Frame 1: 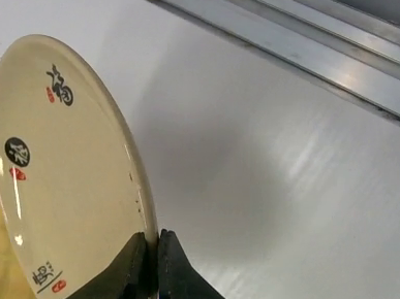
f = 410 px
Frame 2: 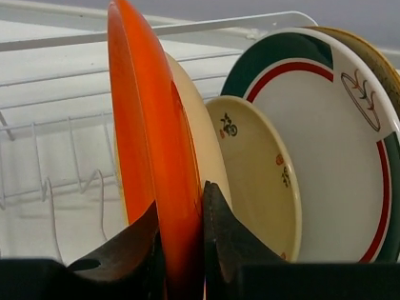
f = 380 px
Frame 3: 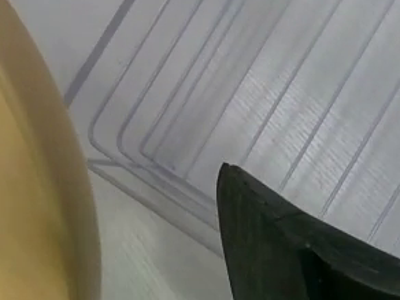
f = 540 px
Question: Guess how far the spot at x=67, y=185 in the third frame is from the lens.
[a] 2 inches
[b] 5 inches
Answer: [b]

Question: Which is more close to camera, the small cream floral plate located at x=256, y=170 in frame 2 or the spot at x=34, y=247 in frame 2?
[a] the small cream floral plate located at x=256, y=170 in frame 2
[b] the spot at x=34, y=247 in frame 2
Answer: [a]

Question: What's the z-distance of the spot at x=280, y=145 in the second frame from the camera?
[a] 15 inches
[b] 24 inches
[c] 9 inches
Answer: [c]

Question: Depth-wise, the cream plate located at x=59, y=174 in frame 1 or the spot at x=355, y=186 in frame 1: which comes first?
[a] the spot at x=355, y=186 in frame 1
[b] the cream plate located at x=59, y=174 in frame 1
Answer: [b]

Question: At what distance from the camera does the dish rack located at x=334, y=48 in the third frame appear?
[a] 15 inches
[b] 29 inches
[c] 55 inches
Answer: [a]

